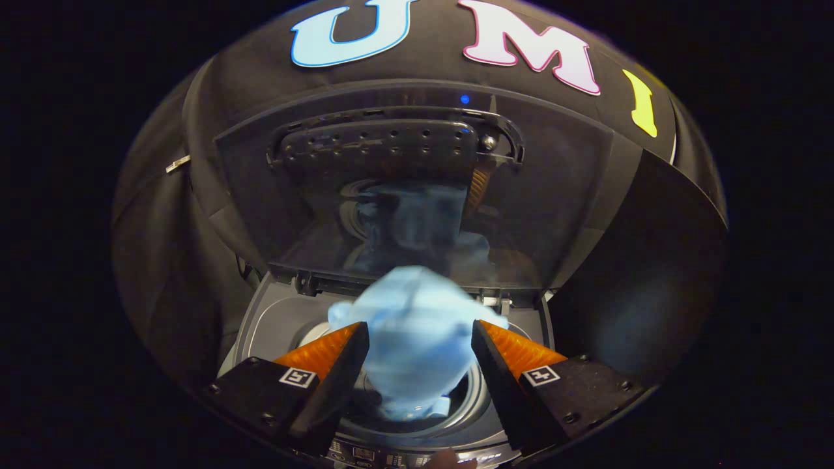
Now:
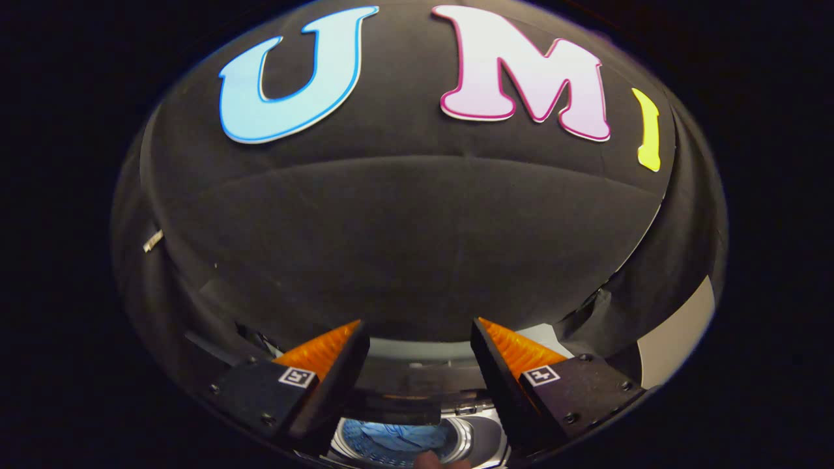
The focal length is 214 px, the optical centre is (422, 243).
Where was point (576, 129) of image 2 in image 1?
[569, 81]
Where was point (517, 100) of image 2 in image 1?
[518, 56]
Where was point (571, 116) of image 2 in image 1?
[563, 72]
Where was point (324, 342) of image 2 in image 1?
on the gripper
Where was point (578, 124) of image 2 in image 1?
[570, 79]
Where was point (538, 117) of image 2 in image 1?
[536, 68]
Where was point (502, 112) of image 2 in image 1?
[507, 61]
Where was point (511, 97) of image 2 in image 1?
[514, 54]
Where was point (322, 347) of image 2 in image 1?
on the gripper
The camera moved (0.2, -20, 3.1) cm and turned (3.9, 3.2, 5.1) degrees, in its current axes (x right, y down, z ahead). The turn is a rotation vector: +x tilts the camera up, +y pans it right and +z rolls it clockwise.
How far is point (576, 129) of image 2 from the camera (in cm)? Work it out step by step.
In image 1: (569, 81)
Lens distortion: too large to triangulate
Depth by eye ≈ 26.1 cm
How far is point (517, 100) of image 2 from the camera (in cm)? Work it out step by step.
In image 1: (518, 56)
Lens distortion: too large to triangulate
Depth by eye ≈ 23.7 cm
